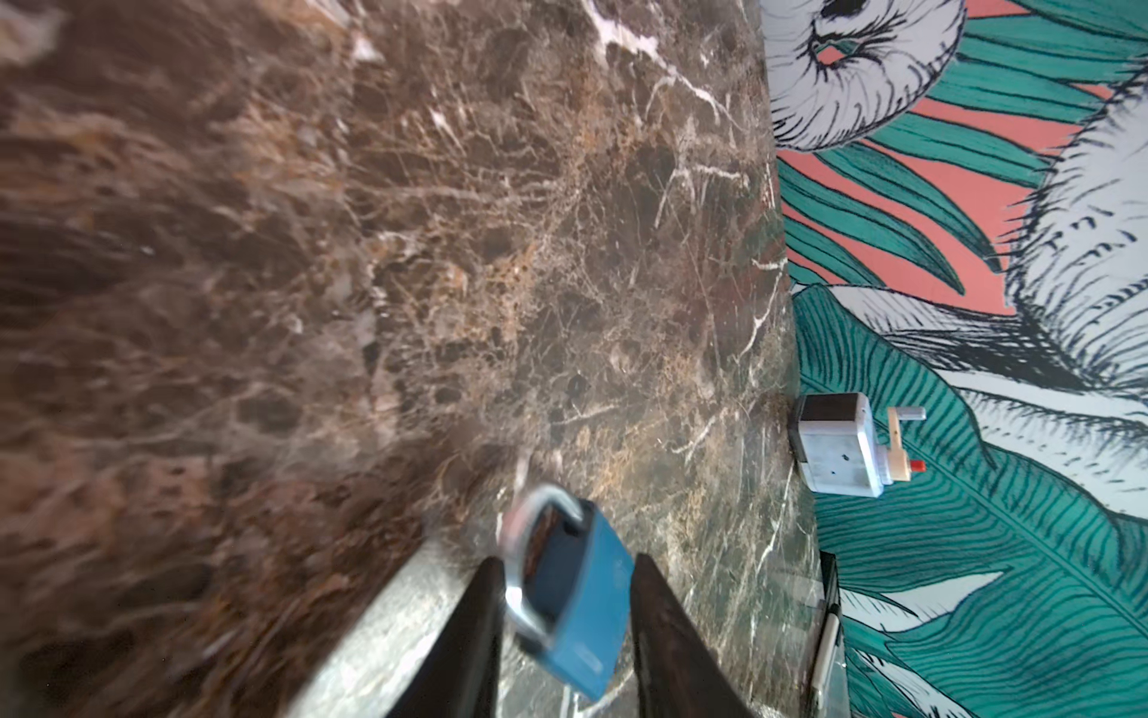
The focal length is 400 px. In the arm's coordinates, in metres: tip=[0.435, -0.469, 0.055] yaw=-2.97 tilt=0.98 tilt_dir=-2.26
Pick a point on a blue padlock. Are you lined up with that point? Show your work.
Blue padlock: at (568, 607)
Spot straight below the gripper: (475, 546)
Gap right in the image ≈ 0.019 m
Gap up in the image ≈ -0.018 m
Image right, in the arm's axes = (cos(yaw), sin(yaw)) = (cos(-2.97), sin(-2.97)) = (-0.985, -0.171)
Image up, in the arm's axes = (-sin(yaw), cos(yaw)) = (0.171, -0.985)
Move = gap right × image right + gap up × image up = 0.019 × (-0.985, -0.171) + (-0.018) × (0.171, -0.985) = (-0.022, 0.014) m
Goal = tip + move = (0.435, -0.469) + (-0.022, 0.014) = (0.413, -0.455) m
Distance to move = √((-0.022)² + 0.014²) = 0.026 m
Lined up (within 0.02 m)? 0.026 ≥ 0.02, so no
